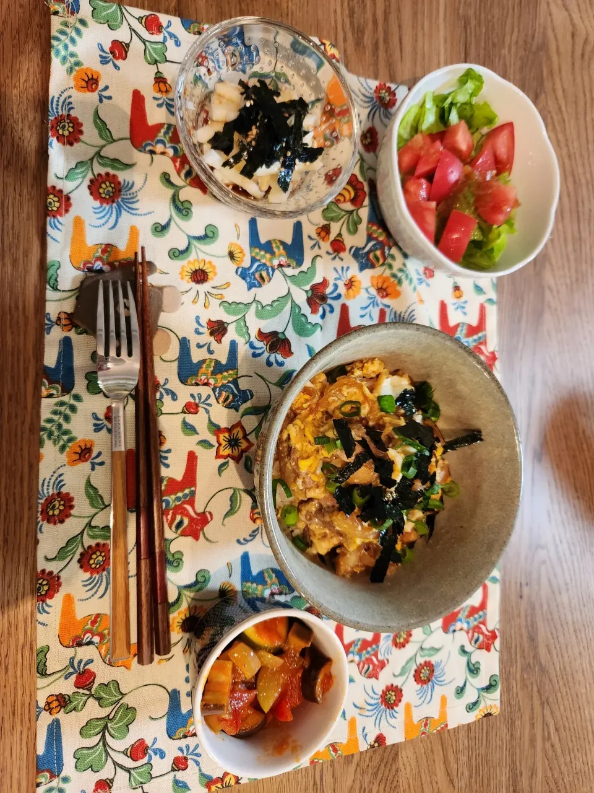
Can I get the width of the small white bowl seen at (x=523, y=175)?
I'd estimate 122 mm.
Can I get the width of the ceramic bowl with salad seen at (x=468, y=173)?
I'd estimate 122 mm.
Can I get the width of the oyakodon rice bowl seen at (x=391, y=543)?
I'd estimate 157 mm.
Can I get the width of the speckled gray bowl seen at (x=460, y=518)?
I'd estimate 151 mm.
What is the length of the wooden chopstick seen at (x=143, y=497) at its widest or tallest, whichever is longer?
200 mm.
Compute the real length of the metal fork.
185 mm or so.
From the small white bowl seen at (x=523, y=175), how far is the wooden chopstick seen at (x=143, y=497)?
roughly 290 mm
